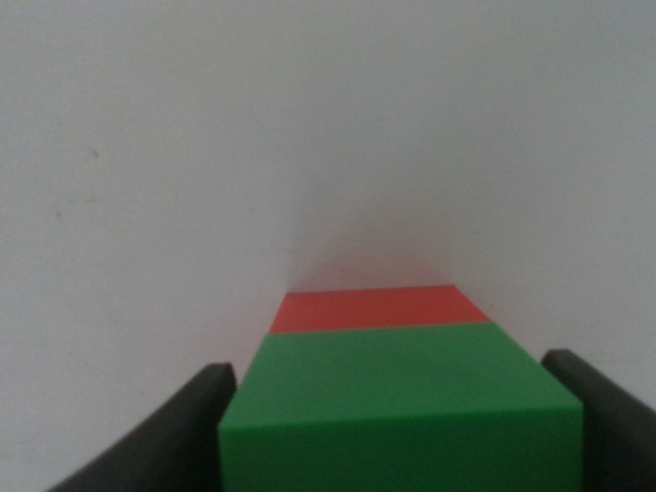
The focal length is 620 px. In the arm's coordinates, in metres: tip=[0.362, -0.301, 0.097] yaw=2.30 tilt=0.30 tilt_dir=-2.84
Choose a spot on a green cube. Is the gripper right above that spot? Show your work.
Green cube: pixel (398, 409)
Where the gripper would land: (397, 407)
Error right in the image ≈ -0.004 m
Error up in the image ≈ 0.010 m
Image right, in the arm's axes = (cos(yaw), sin(yaw)) = (cos(2.30), sin(2.30)) = (-0.666, 0.746)
Image up, in the arm's axes = (-sin(yaw), cos(yaw)) = (-0.746, -0.666)
Move = error right * image right + error up * image up = -0.004 * (-0.666, 0.746) + 0.010 * (-0.746, -0.666) = (-0.005, -0.010) m
Goal = tip + move = (0.362, -0.301) + (-0.005, -0.010) = (0.357, -0.311) m
Length of the move = sqrt((-0.005)^2 + (-0.010)^2) = 0.011 m
Lined up (within 0.02 m)? 0.011 < 0.02, so yes
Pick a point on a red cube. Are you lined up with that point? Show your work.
Red cube: pixel (377, 308)
Where the gripper would land: (397, 407)
Error right in the image ≈ 0.001 m
Error up in the image ≈ 0.013 m
Image right, in the arm's axes = (cos(yaw), sin(yaw)) = (cos(2.30), sin(2.30)) = (-0.666, 0.746)
Image up, in the arm's axes = (-sin(yaw), cos(yaw)) = (-0.746, -0.666)
Move = error right * image right + error up * image up = 0.001 * (-0.666, 0.746) + 0.013 * (-0.746, -0.666) = (-0.010, -0.008) m
Goal = tip + move = (0.362, -0.301) + (-0.010, -0.008) = (0.352, -0.309) m
Length of the move = sqrt((-0.010)^2 + (-0.008)^2) = 0.013 m
Lined up (within 0.02 m)? 0.013 < 0.02, so yes
